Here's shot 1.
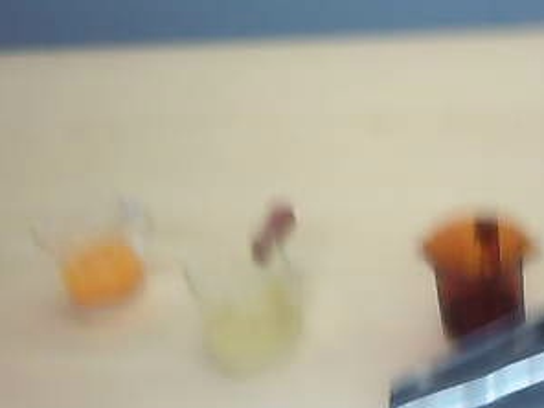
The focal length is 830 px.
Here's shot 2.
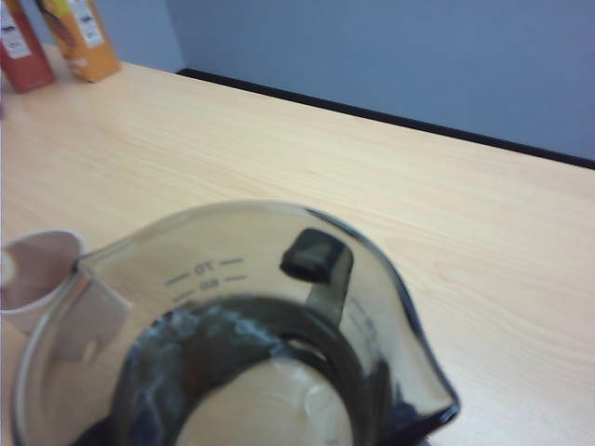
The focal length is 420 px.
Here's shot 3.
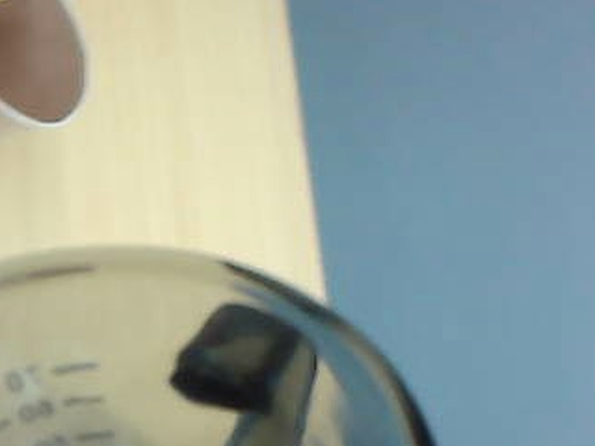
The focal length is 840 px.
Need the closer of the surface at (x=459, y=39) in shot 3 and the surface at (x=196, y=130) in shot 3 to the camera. the surface at (x=196, y=130) in shot 3
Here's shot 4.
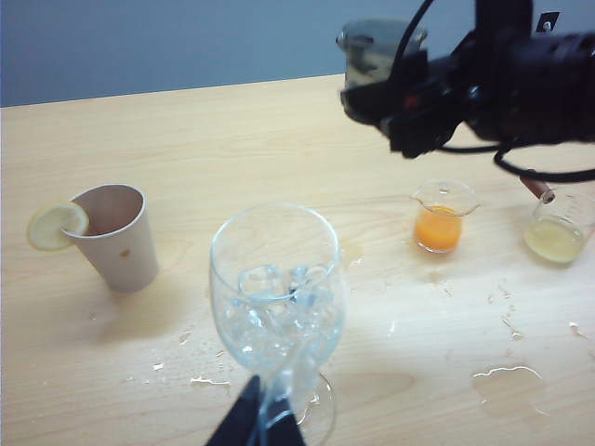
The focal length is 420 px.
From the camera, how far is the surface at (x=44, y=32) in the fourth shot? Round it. 77 cm
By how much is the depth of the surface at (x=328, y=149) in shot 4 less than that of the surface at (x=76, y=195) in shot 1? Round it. 12 cm
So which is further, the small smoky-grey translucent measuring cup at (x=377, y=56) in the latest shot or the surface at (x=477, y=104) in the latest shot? the small smoky-grey translucent measuring cup at (x=377, y=56) in the latest shot
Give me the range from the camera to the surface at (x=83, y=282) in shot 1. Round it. 58 cm
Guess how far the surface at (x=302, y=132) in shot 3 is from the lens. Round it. 77 cm
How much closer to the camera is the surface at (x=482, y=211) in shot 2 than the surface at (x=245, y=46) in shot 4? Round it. 48 cm
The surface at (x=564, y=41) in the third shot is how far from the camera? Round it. 72 cm
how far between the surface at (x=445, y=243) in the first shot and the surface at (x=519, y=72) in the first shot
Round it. 35 cm
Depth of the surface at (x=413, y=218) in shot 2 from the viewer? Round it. 42 cm
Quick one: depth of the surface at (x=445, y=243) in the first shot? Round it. 48 cm
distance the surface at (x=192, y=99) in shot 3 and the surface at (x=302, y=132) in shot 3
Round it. 18 cm
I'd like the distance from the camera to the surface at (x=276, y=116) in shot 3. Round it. 72 cm
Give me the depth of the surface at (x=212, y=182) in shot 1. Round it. 71 cm
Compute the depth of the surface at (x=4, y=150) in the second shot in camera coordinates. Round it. 60 cm
